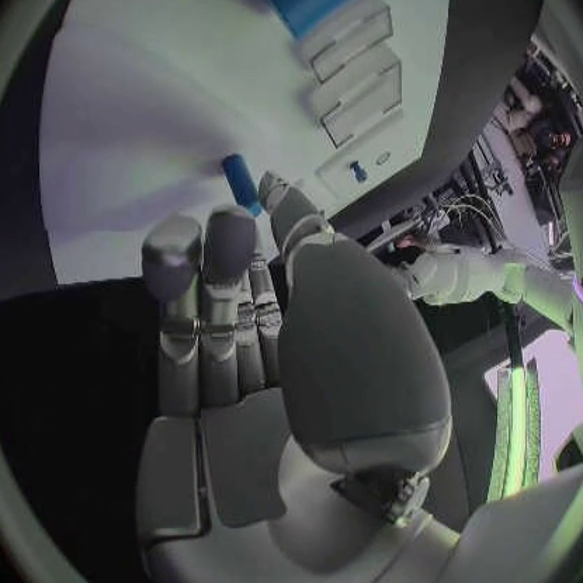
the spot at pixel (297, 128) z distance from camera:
129 millimeters
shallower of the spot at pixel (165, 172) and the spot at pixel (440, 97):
the spot at pixel (165, 172)
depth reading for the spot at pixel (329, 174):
201 millimeters
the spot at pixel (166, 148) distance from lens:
91 millimeters
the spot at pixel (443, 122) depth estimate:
179 millimeters
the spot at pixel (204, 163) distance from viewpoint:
118 millimeters
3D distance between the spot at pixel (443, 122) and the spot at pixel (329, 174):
199 millimeters
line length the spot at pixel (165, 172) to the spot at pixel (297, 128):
103 millimeters
